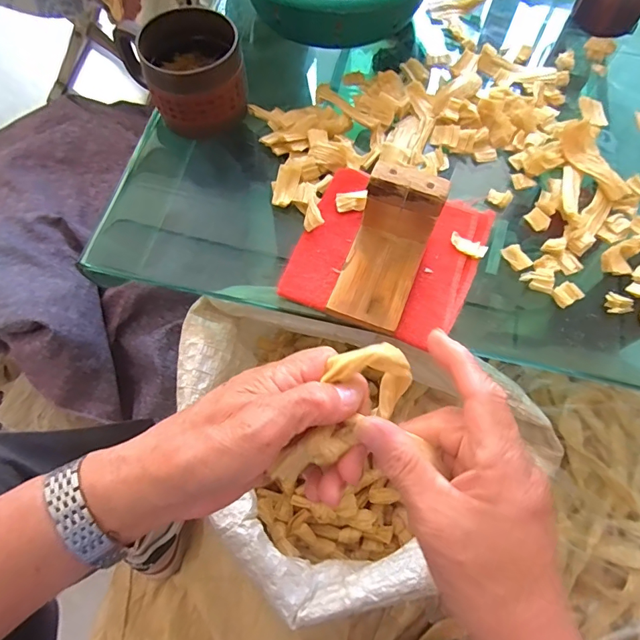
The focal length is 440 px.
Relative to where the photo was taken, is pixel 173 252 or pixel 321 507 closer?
pixel 321 507

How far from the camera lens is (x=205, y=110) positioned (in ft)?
1.41

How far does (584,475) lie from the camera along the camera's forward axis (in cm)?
59.8

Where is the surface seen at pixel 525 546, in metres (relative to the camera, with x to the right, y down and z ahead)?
(0.092, 0.102, 0.200)

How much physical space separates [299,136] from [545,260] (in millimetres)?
263

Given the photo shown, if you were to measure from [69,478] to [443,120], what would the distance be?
0.45 metres

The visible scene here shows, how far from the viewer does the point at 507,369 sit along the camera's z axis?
613 mm

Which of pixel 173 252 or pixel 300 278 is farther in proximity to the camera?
pixel 173 252

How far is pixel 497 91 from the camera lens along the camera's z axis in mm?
473

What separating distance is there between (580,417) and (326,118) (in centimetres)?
50.0

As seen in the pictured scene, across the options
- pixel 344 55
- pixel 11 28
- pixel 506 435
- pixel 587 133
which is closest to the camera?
pixel 506 435

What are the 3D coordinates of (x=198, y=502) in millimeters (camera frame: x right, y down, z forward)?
(-66, 99, 240)

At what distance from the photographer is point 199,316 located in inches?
16.19

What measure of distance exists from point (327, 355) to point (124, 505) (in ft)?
0.44

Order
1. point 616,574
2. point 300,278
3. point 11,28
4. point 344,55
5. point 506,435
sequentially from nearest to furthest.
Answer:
point 506,435 → point 300,278 → point 616,574 → point 344,55 → point 11,28

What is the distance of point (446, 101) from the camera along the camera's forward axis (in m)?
0.46

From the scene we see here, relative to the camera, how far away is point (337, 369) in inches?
10.06

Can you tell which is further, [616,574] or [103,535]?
[616,574]

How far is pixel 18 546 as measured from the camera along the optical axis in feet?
0.70

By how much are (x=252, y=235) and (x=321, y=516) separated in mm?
551

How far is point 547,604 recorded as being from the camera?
20.0cm

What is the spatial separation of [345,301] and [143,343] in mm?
396

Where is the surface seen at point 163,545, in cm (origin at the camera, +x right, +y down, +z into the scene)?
(-21.8, 31.2, 61.1)
